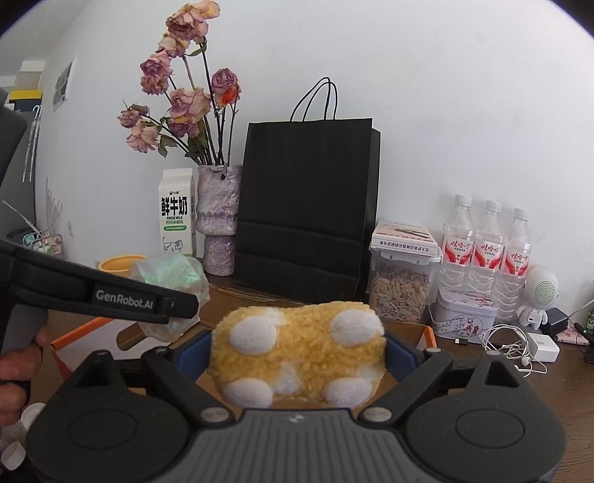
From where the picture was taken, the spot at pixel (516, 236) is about 38.7 cm away.
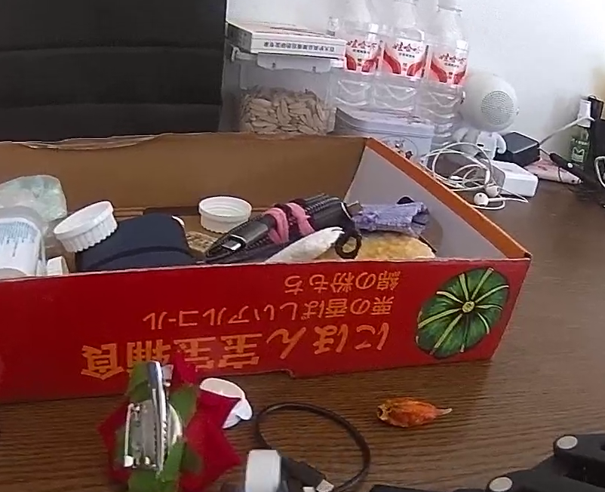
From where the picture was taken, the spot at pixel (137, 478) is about 18.8 cm away.
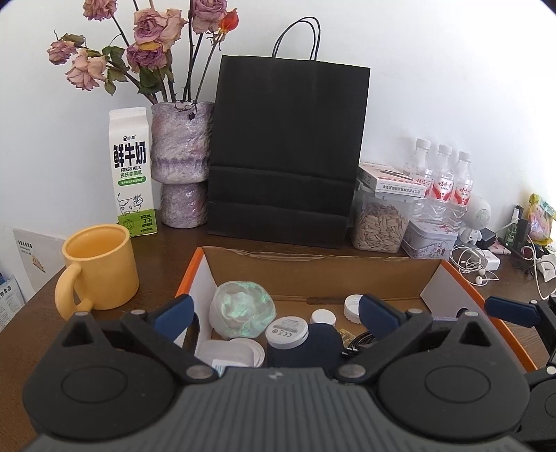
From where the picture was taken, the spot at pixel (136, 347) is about 7.3 cm away.
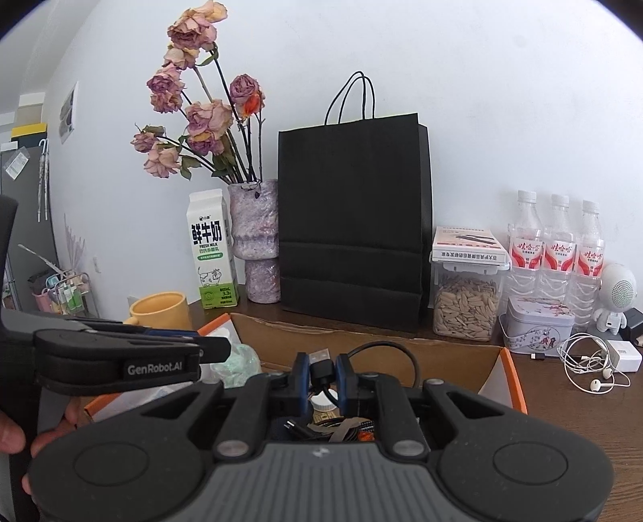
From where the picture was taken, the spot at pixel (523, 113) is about 35.2 cm away.
